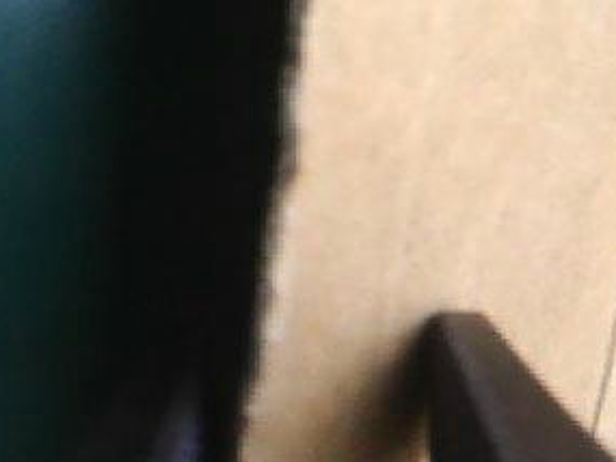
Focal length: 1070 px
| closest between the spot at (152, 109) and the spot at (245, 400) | the spot at (245, 400) |
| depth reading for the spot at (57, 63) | 0.129 m |
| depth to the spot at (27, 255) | 0.136 m |
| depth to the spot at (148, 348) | 0.147 m |
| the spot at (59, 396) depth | 0.146 m |
